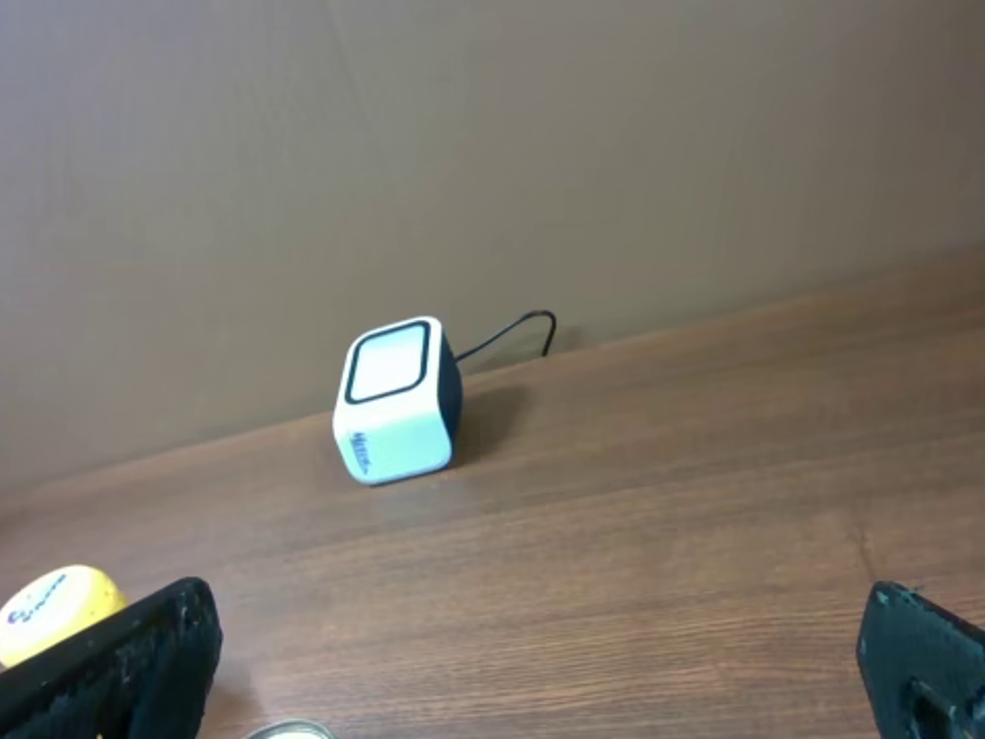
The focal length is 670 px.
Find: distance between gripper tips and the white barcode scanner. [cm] 43.3
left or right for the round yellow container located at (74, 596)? left
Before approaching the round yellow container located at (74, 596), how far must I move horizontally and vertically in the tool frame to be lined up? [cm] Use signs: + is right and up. -24.0, -17.7
